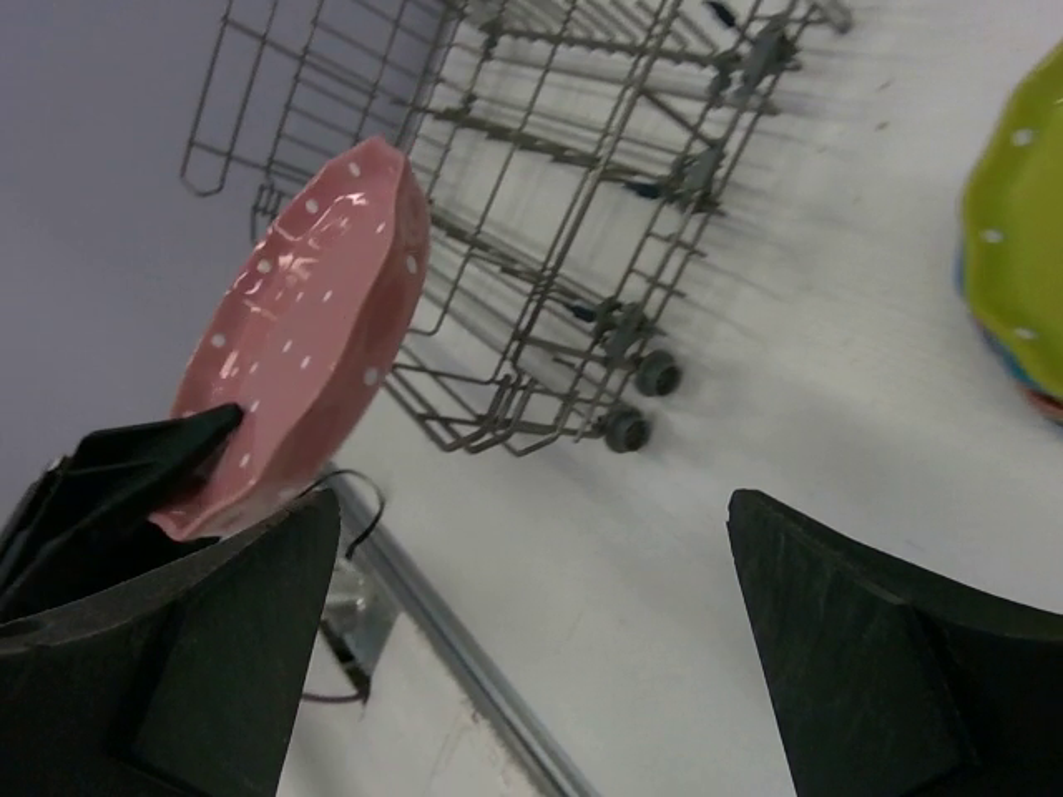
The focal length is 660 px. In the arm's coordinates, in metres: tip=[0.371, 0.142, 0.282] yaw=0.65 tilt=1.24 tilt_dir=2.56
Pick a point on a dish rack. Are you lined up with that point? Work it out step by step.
Dish rack: at (507, 349)
Where the gripper would land, going straight down: (904, 543)
Offset right in the image ≈ -0.284 m
Offset up in the image ≈ 0.176 m
Image right, in the arm's axes = (cos(yaw), sin(yaw)) = (cos(0.65), sin(0.65)) = (0.796, 0.605)
Image up, in the arm's axes = (-sin(yaw), cos(yaw)) = (-0.605, 0.796)
Move = offset right × image right + offset up × image up = -0.284 × (0.796, 0.605) + 0.176 × (-0.605, 0.796) = (-0.333, -0.032) m
Goal = tip + move = (0.371, 0.142) + (-0.333, -0.032) = (0.038, 0.110) m
Distance to move = √((-0.333)² + (-0.032)²) = 0.335 m
Lined up (within 0.02 m)? 0.335 ≥ 0.02, so no
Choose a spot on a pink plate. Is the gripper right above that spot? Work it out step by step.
Pink plate: at (301, 341)
Where the gripper would land, going straight down: (904, 543)
Offset right in the image ≈ -0.155 m
Offset up in the image ≈ 0.084 m
Image right, in the arm's axes = (cos(yaw), sin(yaw)) = (cos(0.65), sin(0.65)) = (0.796, 0.605)
Image up, in the arm's axes = (-sin(yaw), cos(yaw)) = (-0.605, 0.796)
Move = offset right × image right + offset up × image up = -0.155 × (0.796, 0.605) + 0.084 × (-0.605, 0.796) = (-0.174, -0.027) m
Goal = tip + move = (0.371, 0.142) + (-0.174, -0.027) = (0.197, 0.115) m
Distance to move = √((-0.174)² + (-0.027)²) = 0.176 m
Lined up (within 0.02 m)? 0.176 ≥ 0.02, so no
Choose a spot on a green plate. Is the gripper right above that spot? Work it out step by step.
Green plate: at (1014, 198)
Where the gripper would land, going straight down: (904, 543)
Offset right in the image ≈ 0.081 m
Offset up in the image ≈ 0.164 m
Image right, in the arm's axes = (cos(yaw), sin(yaw)) = (cos(0.65), sin(0.65)) = (0.796, 0.605)
Image up, in the arm's axes = (-sin(yaw), cos(yaw)) = (-0.605, 0.796)
Move = offset right × image right + offset up × image up = 0.081 × (0.796, 0.605) + 0.164 × (-0.605, 0.796) = (-0.035, 0.180) m
Goal = tip + move = (0.371, 0.142) + (-0.035, 0.180) = (0.336, 0.322) m
Distance to move = √((-0.035)² + 0.180²) = 0.183 m
Lined up (within 0.02 m)? 0.183 ≥ 0.02, so no
